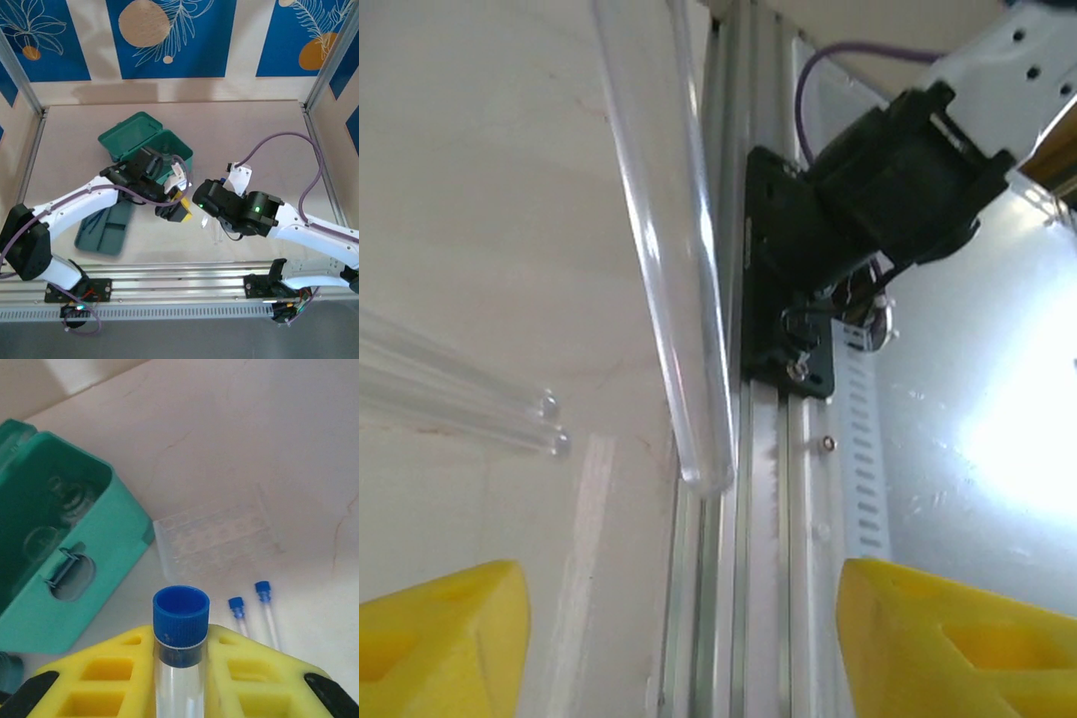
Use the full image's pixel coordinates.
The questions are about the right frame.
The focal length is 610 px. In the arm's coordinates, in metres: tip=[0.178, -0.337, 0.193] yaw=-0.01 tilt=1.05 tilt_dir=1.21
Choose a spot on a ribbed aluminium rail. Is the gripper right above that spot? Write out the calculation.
Ribbed aluminium rail: pixel (758, 582)
Where the gripper would land: (447, 652)
Offset right in the picture ~ 0.153 m
Offset up in the picture ~ 0.039 m
Picture right, in the arm's axes = (cos(yaw), sin(yaw)) = (cos(-0.01), sin(-0.01)) = (1.000, -0.010)
Picture up, in the arm's axes = (-sin(yaw), cos(yaw)) = (0.010, 1.000)
Move = offset right * picture right + offset up * picture up = 0.153 * (1.000, -0.010) + 0.039 * (0.010, 1.000) = (0.153, 0.037) m
New position = tip + move = (0.178, -0.337) + (0.153, 0.037) = (0.331, -0.300) m
Length of the move = sqrt(0.153**2 + 0.037**2) = 0.157 m
Lined up (within 0.02 m)? 0.157 >= 0.02, so no
